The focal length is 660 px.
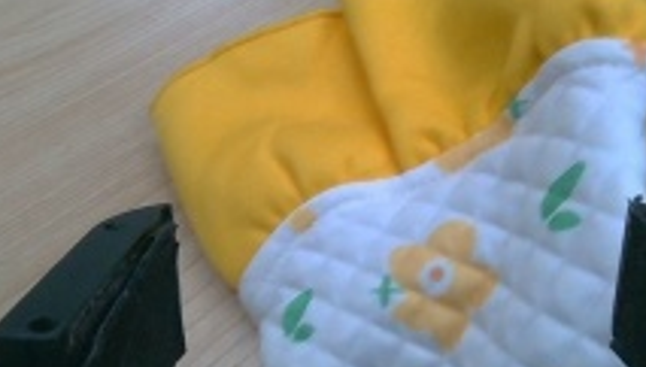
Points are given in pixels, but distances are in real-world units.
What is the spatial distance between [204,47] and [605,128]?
0.540ft

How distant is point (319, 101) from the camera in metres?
0.21

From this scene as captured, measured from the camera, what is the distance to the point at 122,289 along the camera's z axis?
8.0cm

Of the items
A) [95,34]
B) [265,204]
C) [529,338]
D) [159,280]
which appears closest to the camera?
[159,280]

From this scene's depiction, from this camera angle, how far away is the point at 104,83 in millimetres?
252

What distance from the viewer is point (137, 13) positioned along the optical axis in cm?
27.3

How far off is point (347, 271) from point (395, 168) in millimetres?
35

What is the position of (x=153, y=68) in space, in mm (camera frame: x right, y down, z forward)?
(-65, -44, 256)

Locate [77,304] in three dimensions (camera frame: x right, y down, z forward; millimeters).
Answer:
(-27, 13, 71)

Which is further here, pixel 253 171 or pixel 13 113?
pixel 13 113

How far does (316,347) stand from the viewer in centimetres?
17.3

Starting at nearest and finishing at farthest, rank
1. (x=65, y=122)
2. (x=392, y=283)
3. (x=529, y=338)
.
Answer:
1. (x=529, y=338)
2. (x=392, y=283)
3. (x=65, y=122)

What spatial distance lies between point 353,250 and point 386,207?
1.5cm

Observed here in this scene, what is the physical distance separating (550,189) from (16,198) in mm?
171

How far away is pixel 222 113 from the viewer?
20.9 centimetres

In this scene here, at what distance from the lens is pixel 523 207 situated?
15.5 centimetres

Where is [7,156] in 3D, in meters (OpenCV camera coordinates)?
(-0.111, -0.009, 0.233)

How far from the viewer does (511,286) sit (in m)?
0.15

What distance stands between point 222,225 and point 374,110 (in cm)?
5.7

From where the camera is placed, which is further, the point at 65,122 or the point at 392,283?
the point at 65,122

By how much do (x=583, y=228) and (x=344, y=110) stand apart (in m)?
0.09

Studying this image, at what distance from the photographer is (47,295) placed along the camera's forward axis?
73 mm

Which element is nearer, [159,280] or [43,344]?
[43,344]
